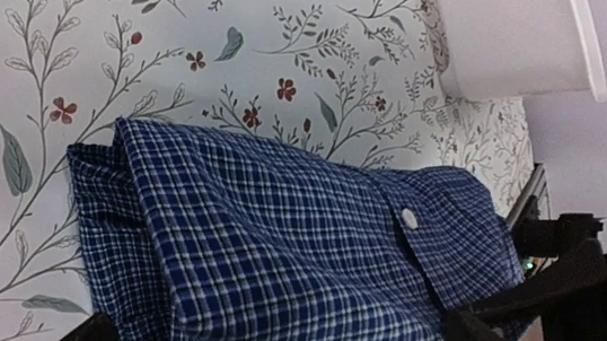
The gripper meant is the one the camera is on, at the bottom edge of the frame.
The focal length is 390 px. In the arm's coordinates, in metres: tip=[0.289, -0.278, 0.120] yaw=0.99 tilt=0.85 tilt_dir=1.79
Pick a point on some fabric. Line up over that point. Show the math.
Fabric: at (272, 280)
Spot straight below the gripper: (228, 312)
Error right in the picture ≈ 0.016 m
Error up in the picture ≈ 0.010 m
Picture right, in the arm's axes = (cos(yaw), sin(yaw)) = (cos(0.99), sin(0.99)) = (0.549, 0.836)
Picture up, in the arm's axes = (-sin(yaw), cos(yaw)) = (-0.836, 0.549)
Move = error right * picture right + error up * picture up = 0.016 * (0.549, 0.836) + 0.010 * (-0.836, 0.549) = (0.000, 0.019) m
New position = tip + move = (0.289, -0.278) + (0.000, 0.019) = (0.289, -0.259) m
Length of the move = sqrt(0.000^2 + 0.019^2) = 0.019 m
Lined up before moving (within 0.02 m)? 0.019 < 0.02, so yes
